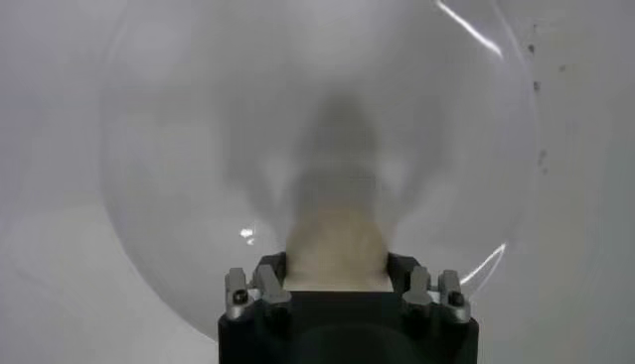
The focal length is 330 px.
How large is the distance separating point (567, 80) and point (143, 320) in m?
0.385

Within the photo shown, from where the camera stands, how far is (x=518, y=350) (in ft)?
0.895

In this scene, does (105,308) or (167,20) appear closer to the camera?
(167,20)

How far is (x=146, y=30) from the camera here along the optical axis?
217 mm

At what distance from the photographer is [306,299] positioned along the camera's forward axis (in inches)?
6.35

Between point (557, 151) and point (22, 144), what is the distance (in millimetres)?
409

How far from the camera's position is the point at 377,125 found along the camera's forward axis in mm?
247

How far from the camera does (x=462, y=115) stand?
0.800ft

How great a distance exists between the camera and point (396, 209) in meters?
0.254

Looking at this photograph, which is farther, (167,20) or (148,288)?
(148,288)

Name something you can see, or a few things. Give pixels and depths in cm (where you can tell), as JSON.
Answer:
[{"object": "bun", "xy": [336, 246]}, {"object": "plate", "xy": [178, 149], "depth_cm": 23.9}]

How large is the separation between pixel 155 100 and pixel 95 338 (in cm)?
18.9

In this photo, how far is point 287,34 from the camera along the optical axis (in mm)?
236

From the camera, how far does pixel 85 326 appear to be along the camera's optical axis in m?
0.250

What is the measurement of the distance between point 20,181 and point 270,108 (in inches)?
7.47

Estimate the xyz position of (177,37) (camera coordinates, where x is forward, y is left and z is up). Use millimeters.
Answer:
(224, 96, 100)

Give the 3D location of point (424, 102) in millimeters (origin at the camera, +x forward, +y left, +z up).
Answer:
(246, -81, 60)
